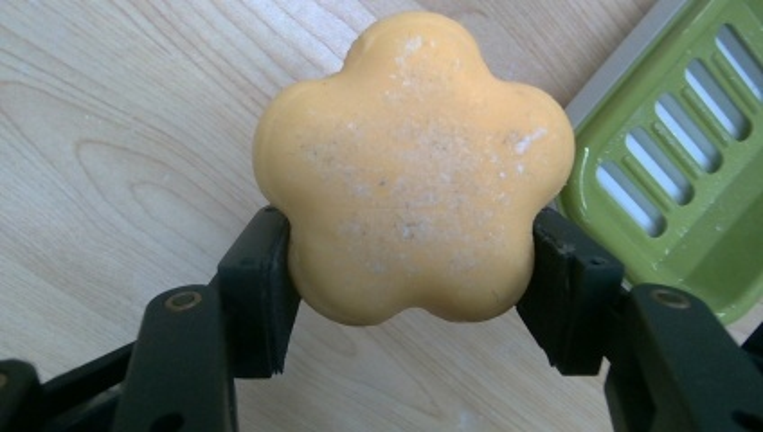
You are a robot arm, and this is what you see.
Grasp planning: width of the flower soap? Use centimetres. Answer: 5.9 cm
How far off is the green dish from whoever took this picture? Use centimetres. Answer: 16.0 cm
